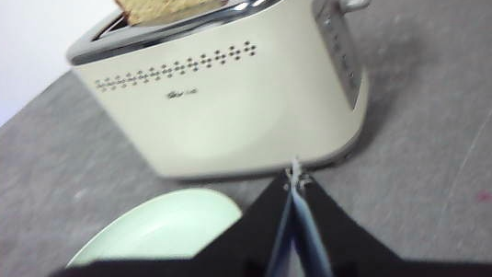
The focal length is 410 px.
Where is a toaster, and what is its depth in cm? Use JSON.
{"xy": [243, 82], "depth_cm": 33.8}
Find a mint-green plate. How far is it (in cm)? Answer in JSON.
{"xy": [175, 224], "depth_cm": 40.7}
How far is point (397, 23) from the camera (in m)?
0.575
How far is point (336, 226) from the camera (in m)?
0.092
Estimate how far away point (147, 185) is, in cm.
49.4
